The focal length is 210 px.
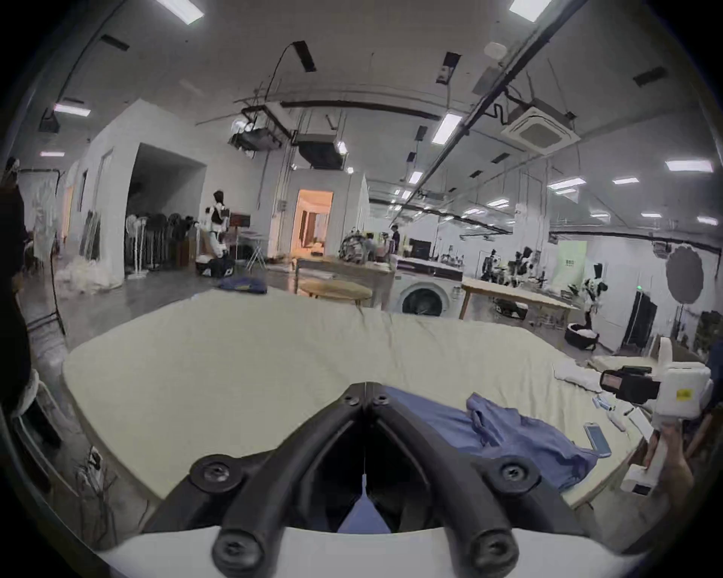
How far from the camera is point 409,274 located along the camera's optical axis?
66.81 inches

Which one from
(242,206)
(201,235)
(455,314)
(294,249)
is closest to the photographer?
(455,314)

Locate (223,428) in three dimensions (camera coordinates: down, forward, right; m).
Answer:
(0.268, 0.299, -0.267)

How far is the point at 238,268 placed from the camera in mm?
4310

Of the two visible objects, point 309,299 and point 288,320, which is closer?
point 288,320

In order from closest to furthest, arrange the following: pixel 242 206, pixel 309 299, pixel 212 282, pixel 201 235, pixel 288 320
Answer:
pixel 288 320 → pixel 309 299 → pixel 212 282 → pixel 201 235 → pixel 242 206

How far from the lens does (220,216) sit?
311.2 cm

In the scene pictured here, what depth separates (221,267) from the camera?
318.7 cm

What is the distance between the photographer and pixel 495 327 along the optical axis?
1183 millimetres

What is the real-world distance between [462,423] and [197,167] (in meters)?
5.99

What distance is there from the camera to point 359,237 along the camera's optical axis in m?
1.93

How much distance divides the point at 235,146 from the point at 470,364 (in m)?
6.94

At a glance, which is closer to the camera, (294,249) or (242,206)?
(242,206)

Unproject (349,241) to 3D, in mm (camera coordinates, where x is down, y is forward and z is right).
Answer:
(-445, 1942, -117)

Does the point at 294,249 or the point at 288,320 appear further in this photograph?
the point at 294,249

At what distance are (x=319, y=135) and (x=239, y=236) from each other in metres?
3.33

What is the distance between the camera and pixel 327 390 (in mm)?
486

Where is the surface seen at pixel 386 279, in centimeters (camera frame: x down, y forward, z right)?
(-8.8, 181.4, 20.9)

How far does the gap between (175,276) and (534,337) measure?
4.84 meters

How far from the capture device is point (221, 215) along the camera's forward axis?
10.216ft

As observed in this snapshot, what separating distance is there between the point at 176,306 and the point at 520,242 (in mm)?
7756

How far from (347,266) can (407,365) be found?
123.9 centimetres

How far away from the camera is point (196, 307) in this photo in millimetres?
727
